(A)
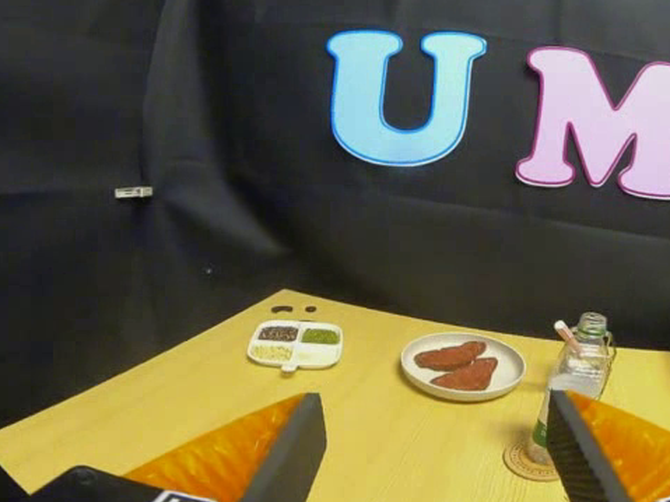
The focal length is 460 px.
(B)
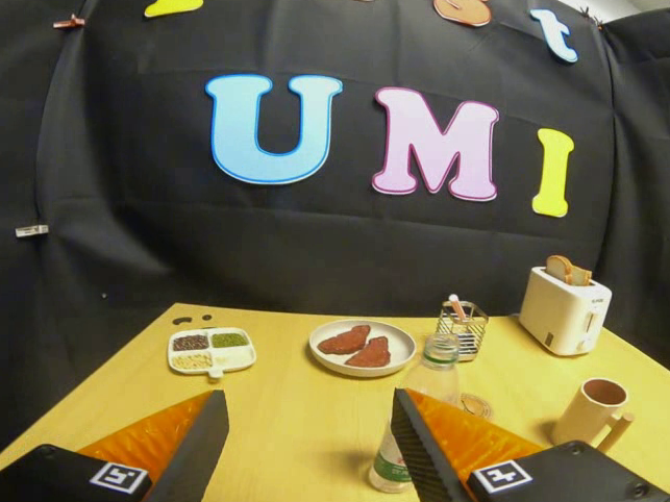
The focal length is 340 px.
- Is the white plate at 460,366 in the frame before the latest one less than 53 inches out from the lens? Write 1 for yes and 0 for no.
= 1
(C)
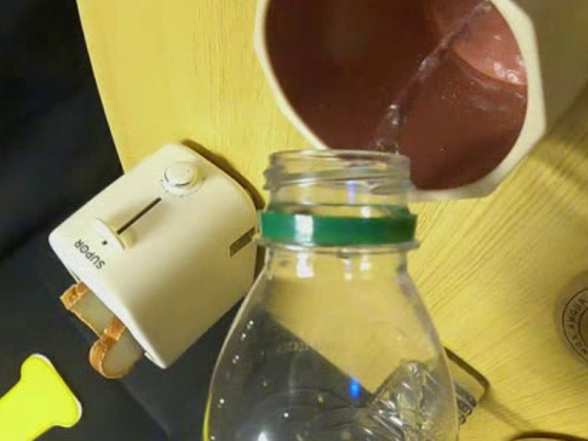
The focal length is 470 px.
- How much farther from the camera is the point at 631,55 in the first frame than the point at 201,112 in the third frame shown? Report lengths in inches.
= 9.4
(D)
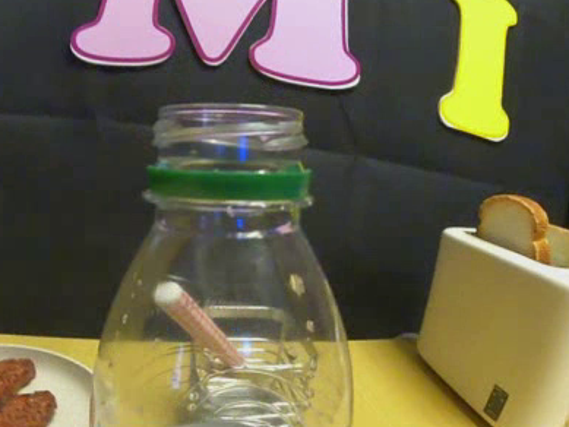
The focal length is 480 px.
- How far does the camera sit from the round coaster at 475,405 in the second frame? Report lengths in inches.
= 17.2
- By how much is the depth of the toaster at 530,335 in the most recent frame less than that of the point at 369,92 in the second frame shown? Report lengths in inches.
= 16.5
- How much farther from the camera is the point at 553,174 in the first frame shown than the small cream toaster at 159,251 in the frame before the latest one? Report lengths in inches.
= 16.2
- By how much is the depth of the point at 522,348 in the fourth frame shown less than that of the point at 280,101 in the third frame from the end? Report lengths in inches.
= 15.4
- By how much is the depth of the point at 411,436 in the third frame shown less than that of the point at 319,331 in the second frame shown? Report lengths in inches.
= 22.5
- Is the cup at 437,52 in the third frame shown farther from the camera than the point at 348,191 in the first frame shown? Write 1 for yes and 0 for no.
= 0
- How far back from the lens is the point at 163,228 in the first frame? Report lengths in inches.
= 43.3
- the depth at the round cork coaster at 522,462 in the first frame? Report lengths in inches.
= 17.7
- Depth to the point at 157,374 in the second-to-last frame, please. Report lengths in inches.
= 25.6
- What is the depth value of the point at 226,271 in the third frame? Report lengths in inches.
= 16.8
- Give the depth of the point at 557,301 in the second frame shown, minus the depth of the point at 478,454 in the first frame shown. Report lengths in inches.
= 4.8
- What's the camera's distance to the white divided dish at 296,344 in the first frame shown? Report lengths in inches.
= 29.6
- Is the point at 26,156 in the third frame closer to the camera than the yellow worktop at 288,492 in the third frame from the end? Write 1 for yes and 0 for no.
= 0
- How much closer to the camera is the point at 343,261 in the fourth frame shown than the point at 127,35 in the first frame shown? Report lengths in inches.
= 10.5
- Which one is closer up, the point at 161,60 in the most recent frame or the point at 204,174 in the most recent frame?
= point at 204,174 in the most recent frame
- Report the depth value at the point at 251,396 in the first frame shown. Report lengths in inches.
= 24.6
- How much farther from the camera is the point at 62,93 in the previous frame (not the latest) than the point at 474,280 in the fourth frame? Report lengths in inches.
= 17.0
